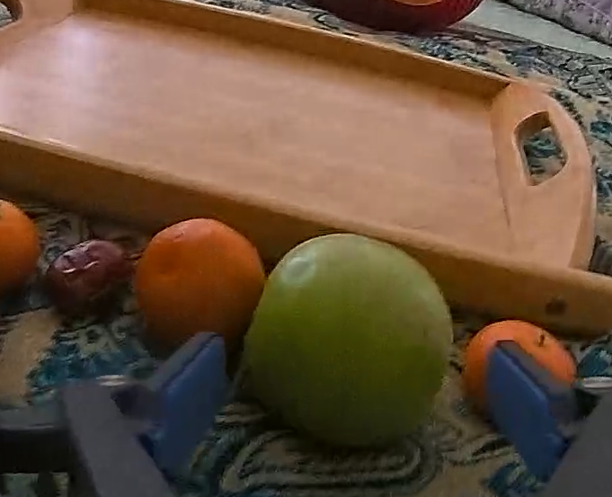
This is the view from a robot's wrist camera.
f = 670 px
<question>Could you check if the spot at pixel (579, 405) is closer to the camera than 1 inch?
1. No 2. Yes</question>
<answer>1</answer>
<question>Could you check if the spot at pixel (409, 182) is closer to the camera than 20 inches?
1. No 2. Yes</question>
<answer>2</answer>
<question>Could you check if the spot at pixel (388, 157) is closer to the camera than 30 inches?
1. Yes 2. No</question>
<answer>1</answer>
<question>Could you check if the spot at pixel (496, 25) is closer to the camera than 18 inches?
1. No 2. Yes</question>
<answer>1</answer>
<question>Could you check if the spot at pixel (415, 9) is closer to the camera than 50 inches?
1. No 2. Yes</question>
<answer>2</answer>
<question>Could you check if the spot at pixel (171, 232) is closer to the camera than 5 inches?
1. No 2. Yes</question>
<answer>1</answer>
